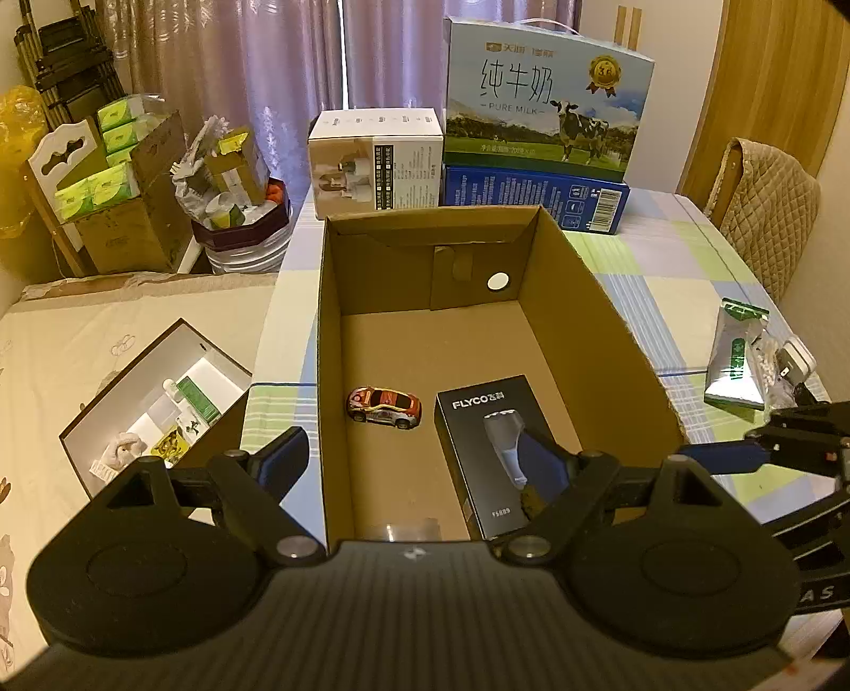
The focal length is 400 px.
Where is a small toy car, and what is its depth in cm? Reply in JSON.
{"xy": [385, 406], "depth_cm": 33.6}
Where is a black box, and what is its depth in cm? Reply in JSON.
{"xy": [479, 418], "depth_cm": 30.3}
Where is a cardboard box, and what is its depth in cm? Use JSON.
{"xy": [373, 159], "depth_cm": 49.6}
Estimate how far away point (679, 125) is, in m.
0.649
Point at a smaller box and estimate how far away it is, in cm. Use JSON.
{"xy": [588, 204], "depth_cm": 53.1}
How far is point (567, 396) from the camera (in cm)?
35.5
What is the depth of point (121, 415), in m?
0.584
